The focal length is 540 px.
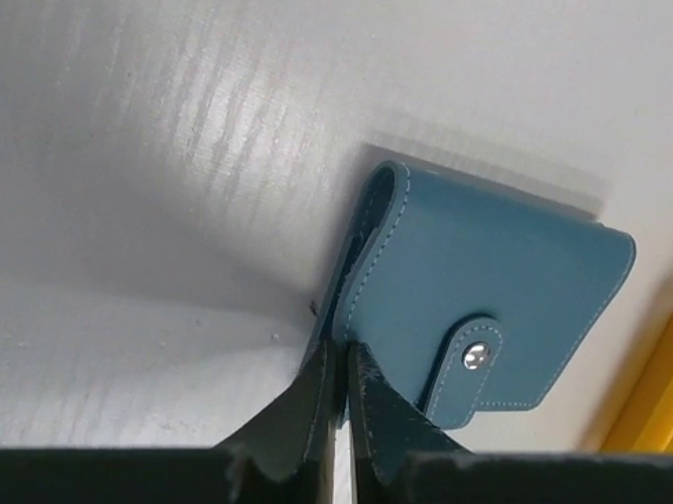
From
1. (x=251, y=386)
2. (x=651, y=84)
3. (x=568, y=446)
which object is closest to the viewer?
(x=251, y=386)

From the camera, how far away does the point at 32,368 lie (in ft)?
0.390

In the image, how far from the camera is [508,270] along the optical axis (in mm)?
154

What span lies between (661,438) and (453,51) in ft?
0.662

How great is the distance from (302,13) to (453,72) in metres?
0.042

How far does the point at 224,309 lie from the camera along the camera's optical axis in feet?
0.443

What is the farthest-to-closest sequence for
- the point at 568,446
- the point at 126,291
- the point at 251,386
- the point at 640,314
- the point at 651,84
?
the point at 568,446 → the point at 640,314 → the point at 651,84 → the point at 251,386 → the point at 126,291

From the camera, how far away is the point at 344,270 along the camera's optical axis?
0.140 m

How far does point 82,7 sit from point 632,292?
0.714 feet

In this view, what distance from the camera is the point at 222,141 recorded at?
0.387 feet

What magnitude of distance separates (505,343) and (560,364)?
0.111 feet

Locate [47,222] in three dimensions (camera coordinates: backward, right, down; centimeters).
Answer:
(-10.8, -5.7, -0.6)

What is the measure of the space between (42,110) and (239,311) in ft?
0.202

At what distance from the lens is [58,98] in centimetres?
10.1

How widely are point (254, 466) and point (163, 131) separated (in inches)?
3.49

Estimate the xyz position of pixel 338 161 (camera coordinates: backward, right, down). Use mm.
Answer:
(-133, 0, -21)

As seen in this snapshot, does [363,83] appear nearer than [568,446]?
Yes

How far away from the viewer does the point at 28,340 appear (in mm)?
116

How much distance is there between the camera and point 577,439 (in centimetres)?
26.0

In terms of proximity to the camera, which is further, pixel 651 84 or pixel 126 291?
pixel 651 84

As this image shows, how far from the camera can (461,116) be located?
14.4 centimetres

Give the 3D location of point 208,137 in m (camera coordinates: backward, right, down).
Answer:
(-0.116, -0.027, -0.024)

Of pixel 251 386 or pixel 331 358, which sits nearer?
pixel 331 358
